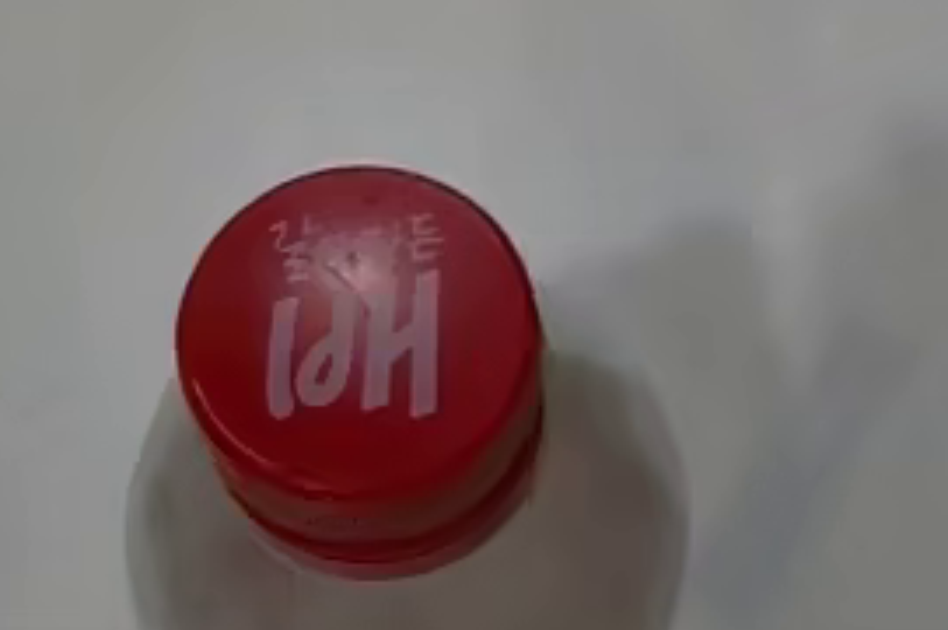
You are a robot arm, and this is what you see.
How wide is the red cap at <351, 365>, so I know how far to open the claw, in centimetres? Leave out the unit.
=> 2.9
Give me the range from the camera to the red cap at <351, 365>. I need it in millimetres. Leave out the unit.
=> 110
